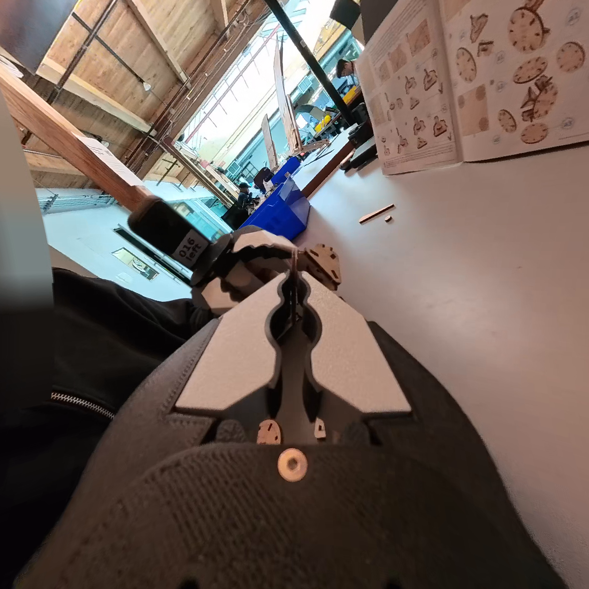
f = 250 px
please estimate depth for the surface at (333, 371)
roughly 2.9 in
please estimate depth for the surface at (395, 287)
roughly 8.8 in
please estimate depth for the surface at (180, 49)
roughly 168.8 in
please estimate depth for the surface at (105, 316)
roughly 13.7 in
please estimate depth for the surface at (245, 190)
roughly 154.8 in
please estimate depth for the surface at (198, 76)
roughly 192.7 in
